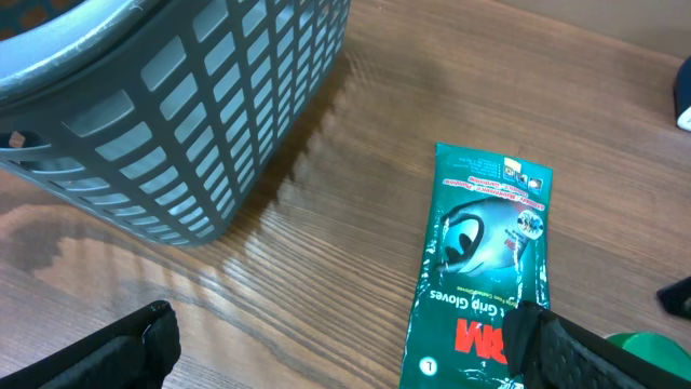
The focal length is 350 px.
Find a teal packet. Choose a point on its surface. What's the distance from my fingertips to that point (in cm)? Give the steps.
Where the fingertips would meet: at (343, 319), depth: about 9.5 cm
Teal packet: at (483, 268), depth: about 35.4 cm
Forward = object depth - fingertip depth = 35.4 - 9.5 = 25.9 cm
Right of the fingertips: about 13.9 cm
Down from the fingertips: about 4.0 cm
Straight-line distance = sqrt(forward^2 + right^2 + down^2) = sqrt(25.9^2 + 13.9^2 + 4.0^2) = 29.7 cm
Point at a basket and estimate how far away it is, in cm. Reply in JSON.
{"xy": [154, 98], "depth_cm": 16.4}
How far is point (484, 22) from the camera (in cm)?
55.2
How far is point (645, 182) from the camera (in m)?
0.435
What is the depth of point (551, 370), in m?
0.080
